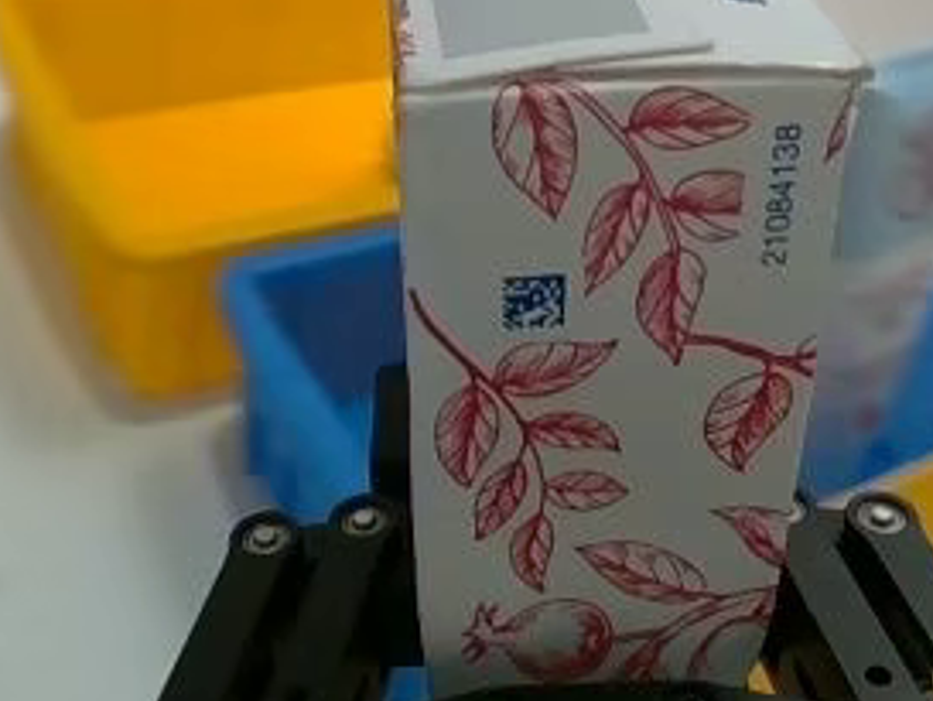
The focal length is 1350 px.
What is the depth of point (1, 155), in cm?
54.4
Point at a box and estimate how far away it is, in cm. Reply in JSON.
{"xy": [627, 94], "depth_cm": 10.4}
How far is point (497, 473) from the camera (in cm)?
12.2
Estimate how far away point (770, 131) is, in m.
0.107
